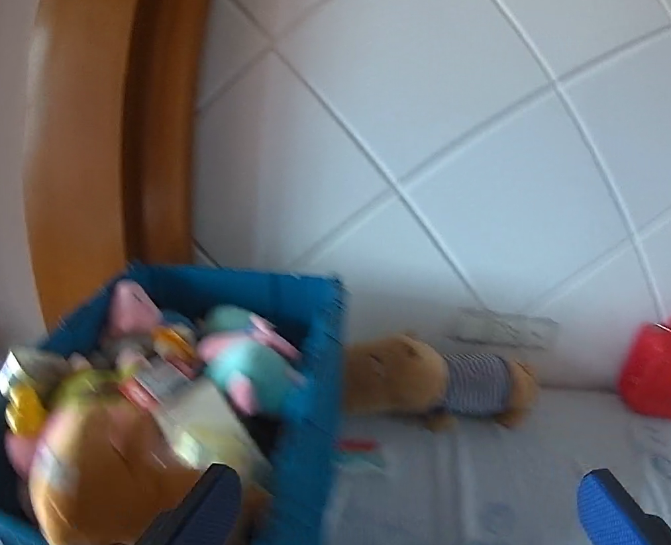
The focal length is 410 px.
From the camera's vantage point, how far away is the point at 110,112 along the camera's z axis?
2.203 ft

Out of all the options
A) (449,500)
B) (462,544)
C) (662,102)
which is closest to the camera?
(462,544)

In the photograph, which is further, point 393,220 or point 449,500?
point 393,220

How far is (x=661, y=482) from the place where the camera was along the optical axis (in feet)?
1.920

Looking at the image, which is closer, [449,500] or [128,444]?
[128,444]

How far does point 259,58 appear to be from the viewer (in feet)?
2.543

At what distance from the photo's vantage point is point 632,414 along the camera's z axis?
81.5 centimetres

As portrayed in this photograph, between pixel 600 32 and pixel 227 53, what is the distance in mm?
811

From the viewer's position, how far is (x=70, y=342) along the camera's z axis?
1.668 ft

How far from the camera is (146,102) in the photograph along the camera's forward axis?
2.327ft

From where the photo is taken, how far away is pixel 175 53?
2.207 feet

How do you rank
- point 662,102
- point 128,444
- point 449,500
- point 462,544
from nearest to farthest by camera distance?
point 128,444 < point 462,544 < point 449,500 < point 662,102

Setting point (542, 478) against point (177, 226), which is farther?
point (177, 226)

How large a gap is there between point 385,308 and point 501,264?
29.1cm

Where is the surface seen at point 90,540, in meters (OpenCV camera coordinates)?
(-0.178, 0.164, 0.195)

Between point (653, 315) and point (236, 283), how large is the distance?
1.066 m

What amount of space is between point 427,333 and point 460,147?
0.445 meters

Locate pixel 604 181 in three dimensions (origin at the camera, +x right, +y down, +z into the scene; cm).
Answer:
(60.7, -24.4, 78.6)

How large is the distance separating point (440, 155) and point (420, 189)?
85 millimetres

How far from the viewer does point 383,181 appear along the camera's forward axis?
84.7 centimetres

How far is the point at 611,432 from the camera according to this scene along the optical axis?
2.468ft

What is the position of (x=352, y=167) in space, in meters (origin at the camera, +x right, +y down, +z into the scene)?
(0.031, -0.224, 0.843)

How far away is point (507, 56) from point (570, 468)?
884mm
